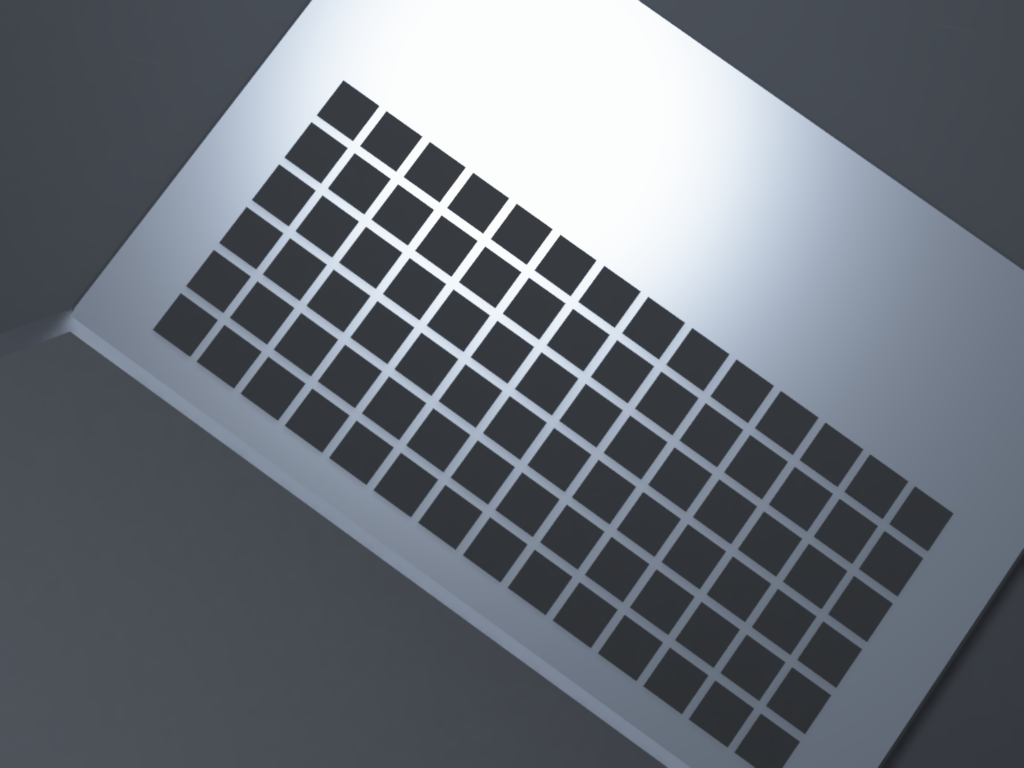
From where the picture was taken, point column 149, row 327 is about 41.0 cm away.
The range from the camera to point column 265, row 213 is 41.5 cm.
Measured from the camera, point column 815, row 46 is 43.8 cm away.
